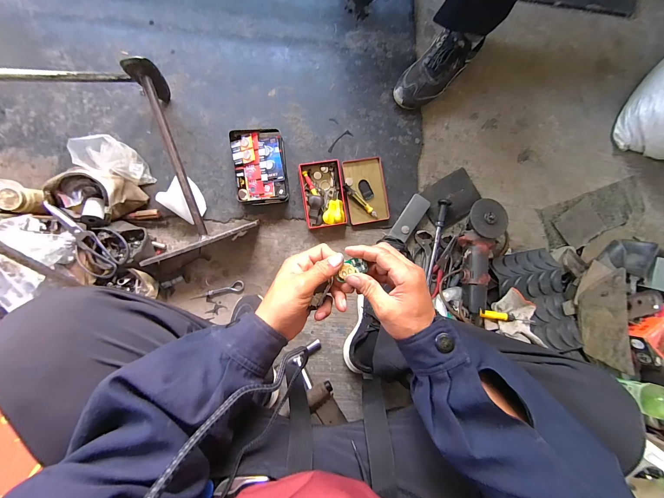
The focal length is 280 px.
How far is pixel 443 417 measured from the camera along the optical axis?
0.30 meters

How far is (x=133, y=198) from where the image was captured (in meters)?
0.60

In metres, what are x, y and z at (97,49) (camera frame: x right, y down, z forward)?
(-0.507, -0.432, 0.608)

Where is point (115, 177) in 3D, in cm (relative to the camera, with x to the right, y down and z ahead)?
(-43.6, -14.5, 56.6)

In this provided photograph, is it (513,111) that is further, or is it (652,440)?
(513,111)

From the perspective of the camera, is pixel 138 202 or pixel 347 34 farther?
pixel 347 34

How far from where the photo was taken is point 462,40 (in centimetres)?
61.4

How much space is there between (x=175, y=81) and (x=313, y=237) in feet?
1.53

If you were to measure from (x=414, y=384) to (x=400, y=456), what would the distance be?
0.295 feet

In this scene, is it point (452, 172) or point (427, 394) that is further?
point (452, 172)

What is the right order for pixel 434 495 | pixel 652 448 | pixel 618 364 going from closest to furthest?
pixel 434 495 < pixel 652 448 < pixel 618 364

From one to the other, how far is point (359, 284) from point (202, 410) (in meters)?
0.20

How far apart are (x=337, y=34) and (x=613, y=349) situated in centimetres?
101.3

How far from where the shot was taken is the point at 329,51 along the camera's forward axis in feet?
2.23

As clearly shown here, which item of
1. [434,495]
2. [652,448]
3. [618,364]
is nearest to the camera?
[434,495]

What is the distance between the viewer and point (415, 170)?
725 millimetres

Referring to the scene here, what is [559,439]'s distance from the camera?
0.870ft

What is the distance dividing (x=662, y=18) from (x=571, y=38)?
21.8 centimetres

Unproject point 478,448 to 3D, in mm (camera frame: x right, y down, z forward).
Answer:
(142, 194, 273)

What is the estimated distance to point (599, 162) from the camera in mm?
765

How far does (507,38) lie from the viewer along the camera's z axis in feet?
2.39

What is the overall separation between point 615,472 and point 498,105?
2.585 ft

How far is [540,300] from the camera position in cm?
70.2
